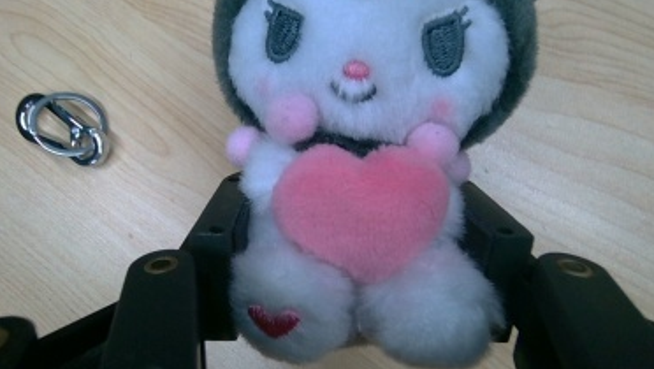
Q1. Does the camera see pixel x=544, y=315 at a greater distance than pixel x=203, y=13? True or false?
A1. false

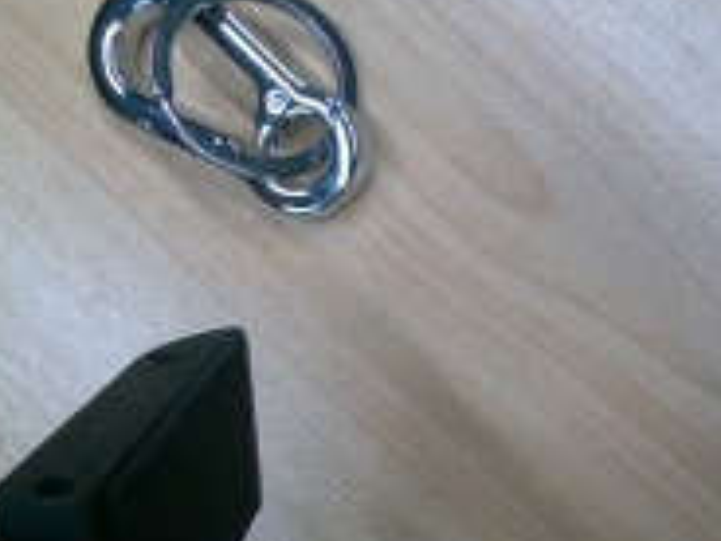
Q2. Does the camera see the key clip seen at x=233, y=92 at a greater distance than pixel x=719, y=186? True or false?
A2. true

